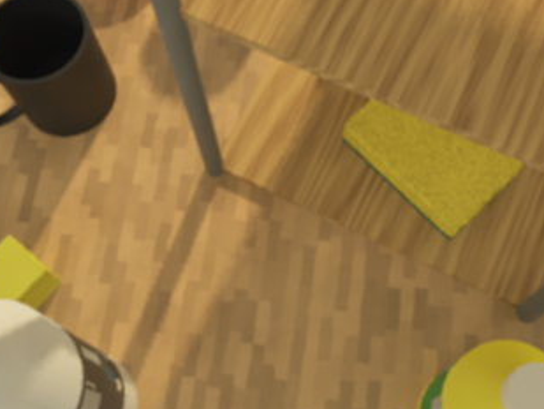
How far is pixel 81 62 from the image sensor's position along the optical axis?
0.56 m

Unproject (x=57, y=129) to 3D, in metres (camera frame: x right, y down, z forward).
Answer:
(-0.170, -0.059, 0.625)

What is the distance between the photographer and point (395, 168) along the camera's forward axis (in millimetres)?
581

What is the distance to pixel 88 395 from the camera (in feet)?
1.46

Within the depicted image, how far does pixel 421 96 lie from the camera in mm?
382

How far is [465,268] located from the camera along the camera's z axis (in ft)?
1.92

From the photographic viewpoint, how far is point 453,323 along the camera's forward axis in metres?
0.58

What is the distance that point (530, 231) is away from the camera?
59.2cm

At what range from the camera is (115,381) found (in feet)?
1.68

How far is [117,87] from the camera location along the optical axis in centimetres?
65.1
